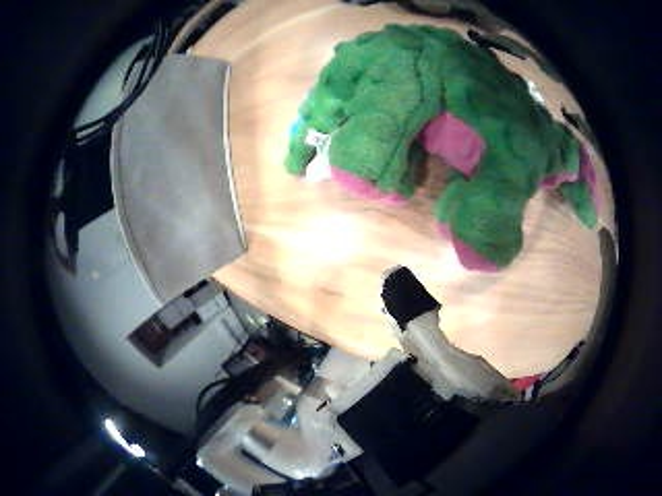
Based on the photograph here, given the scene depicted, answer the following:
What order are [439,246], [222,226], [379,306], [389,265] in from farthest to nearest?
[222,226] → [379,306] → [389,265] → [439,246]

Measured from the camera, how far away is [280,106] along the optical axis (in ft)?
0.397

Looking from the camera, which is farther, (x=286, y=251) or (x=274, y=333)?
(x=274, y=333)

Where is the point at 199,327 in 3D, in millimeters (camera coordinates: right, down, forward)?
(-2537, 1639, 2257)

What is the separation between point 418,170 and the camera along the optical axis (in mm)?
100

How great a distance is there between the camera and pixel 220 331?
267.7 cm

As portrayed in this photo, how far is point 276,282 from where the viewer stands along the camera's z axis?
9.92 inches

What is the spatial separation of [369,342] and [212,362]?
13.878 ft

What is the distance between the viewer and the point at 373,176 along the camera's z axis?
0.202 ft

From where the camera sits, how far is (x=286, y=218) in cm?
18.0

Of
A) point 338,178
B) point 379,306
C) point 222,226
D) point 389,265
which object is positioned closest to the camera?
point 338,178

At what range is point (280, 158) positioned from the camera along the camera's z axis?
148mm

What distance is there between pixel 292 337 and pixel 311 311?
8.124ft

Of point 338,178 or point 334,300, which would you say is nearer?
point 338,178

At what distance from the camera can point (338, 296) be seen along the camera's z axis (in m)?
0.198

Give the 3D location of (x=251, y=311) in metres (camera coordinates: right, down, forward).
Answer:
(-1.398, 1.207, 2.518)

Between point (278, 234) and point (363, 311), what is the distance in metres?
0.148

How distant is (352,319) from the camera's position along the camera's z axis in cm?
20.6

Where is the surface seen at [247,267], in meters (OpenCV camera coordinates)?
(-0.158, 0.045, 0.281)

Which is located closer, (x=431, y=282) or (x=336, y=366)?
(x=431, y=282)

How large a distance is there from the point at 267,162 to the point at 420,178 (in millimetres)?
155

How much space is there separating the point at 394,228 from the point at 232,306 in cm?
394.2

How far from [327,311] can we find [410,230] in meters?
0.165
